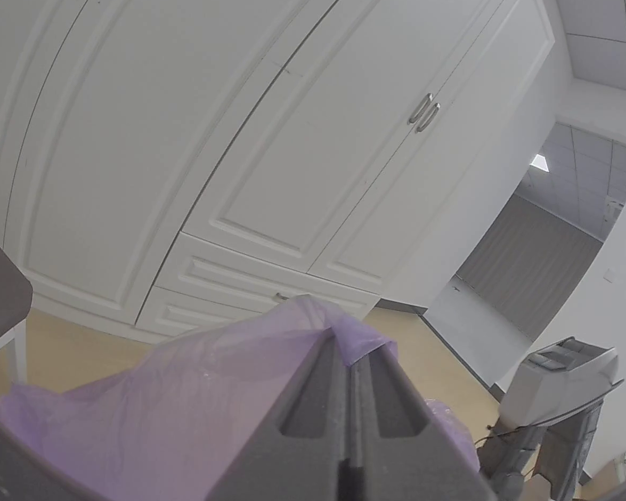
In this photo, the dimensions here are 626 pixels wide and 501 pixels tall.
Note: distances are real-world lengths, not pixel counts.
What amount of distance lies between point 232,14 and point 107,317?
0.825m

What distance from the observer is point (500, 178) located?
196.5 centimetres

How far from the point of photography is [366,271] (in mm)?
992

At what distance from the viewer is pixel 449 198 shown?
942mm

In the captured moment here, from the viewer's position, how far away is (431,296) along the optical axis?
254.0cm

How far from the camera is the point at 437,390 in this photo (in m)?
1.588

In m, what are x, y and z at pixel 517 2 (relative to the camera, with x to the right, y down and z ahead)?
(0.683, -0.802, 0.524)

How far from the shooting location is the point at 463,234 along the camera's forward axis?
218.4 centimetres

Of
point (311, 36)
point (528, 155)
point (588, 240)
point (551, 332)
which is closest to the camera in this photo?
point (311, 36)

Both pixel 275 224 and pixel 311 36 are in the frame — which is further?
pixel 275 224

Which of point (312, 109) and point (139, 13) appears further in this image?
point (312, 109)

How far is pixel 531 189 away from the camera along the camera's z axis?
4.915 metres

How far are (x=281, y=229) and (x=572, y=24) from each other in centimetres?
280.9

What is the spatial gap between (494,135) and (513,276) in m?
6.385

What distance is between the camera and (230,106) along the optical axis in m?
0.508

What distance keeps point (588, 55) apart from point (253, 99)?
2.928m

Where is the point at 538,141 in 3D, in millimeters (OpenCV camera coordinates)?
(2113, -930, 1923)

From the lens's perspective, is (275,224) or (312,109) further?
(275,224)

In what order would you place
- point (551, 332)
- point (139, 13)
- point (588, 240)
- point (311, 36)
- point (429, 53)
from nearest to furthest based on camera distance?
point (139, 13) < point (311, 36) < point (429, 53) < point (551, 332) < point (588, 240)

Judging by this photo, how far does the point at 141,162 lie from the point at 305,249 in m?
0.485

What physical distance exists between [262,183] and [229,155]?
107mm

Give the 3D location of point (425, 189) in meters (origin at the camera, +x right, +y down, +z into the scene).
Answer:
(0.381, -0.198, 0.868)

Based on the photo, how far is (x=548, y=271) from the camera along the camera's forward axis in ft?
16.422
